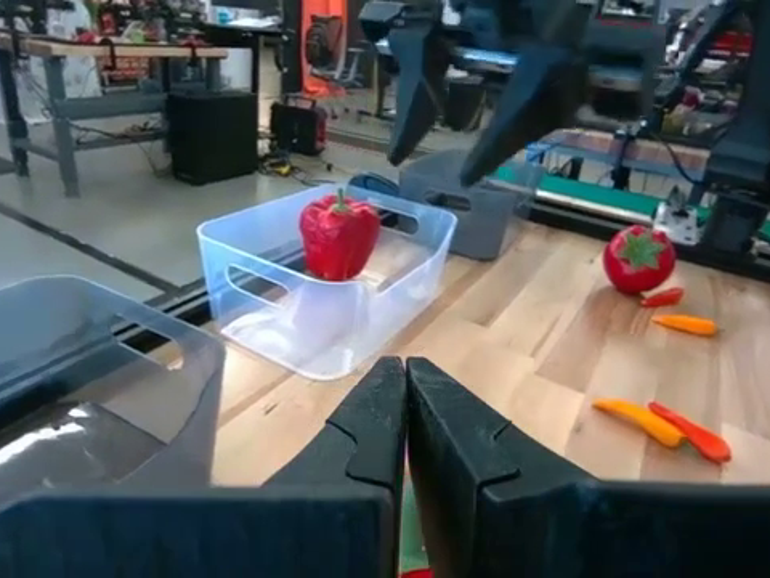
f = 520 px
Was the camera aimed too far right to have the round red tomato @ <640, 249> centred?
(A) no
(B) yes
A
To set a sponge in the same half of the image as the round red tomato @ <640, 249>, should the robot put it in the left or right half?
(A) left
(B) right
B
